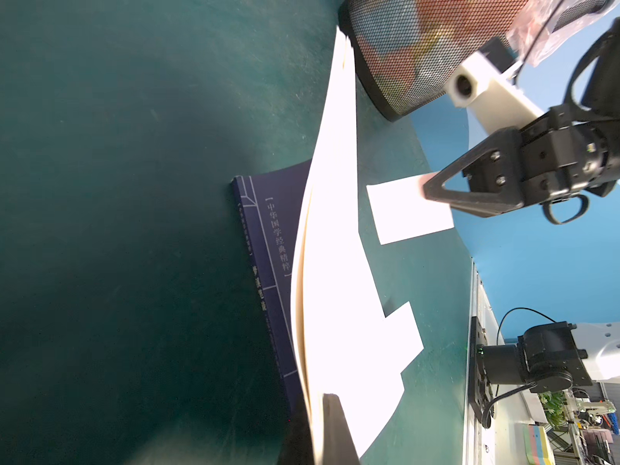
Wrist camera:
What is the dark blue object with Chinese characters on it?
A book
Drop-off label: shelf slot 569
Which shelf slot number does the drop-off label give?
The label gives shelf slot 569.
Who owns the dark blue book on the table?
The photo can't show who owns the book.
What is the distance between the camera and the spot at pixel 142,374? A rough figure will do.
11 centimeters
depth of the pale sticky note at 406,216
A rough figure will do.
24 centimeters
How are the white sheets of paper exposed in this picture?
Overexposed, almost pure white
